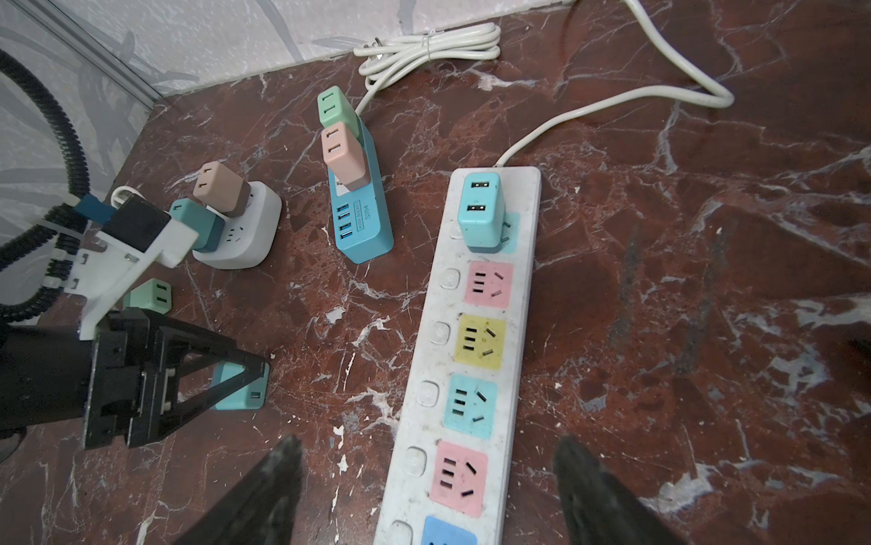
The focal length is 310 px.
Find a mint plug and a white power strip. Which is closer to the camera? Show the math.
Mint plug: pixel (151, 295), depth ≈ 37.7 cm
White power strip: pixel (471, 330), depth ≈ 23.3 cm
Compare the depths: 23.3 < 37.7
Answer: white power strip
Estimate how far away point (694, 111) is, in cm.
26.4
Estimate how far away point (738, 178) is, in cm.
23.6
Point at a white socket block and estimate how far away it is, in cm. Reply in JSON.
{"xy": [241, 226], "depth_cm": 35.7}
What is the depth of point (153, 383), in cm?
19.9
